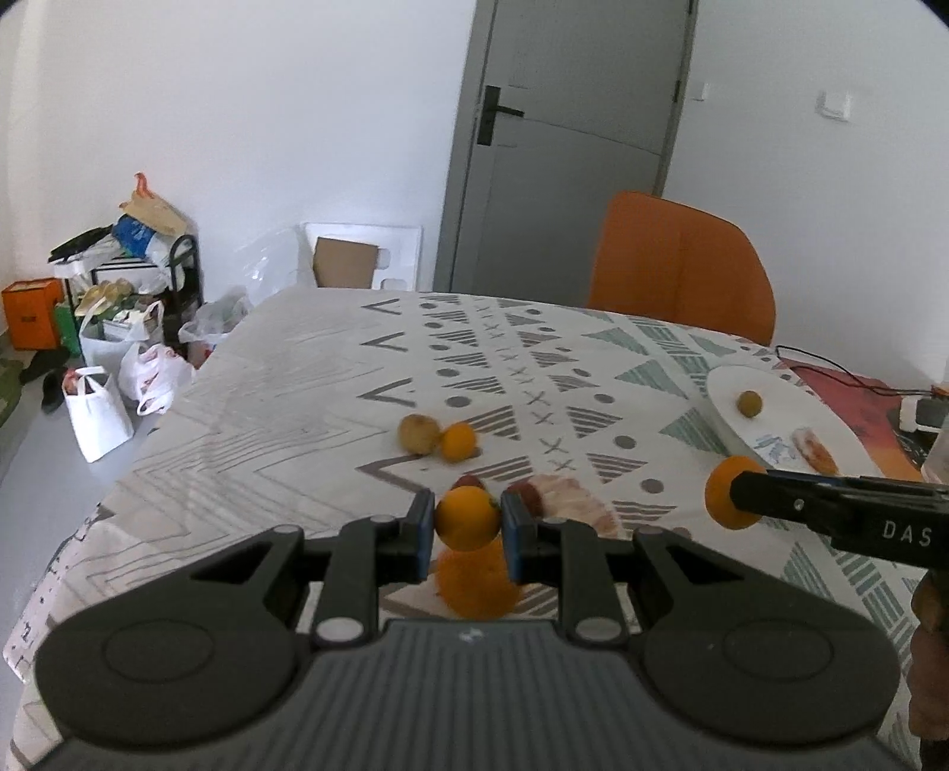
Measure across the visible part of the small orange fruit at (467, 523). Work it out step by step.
Real span ~ 2.1 cm
Endpoints: (467, 486), (467, 551)
Apparent span = 551 - 486 = 65 px
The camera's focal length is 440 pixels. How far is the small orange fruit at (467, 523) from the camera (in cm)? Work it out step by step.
Depth = focal length * real span / apparent span = 440 * 2.1 / 65 = 14.2 cm
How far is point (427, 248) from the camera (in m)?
1.670
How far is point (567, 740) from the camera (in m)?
0.038
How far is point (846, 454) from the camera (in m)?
0.328
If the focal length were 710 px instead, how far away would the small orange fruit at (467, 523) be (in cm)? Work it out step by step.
Depth = focal length * real span / apparent span = 710 * 2.1 / 65 = 22.9 cm
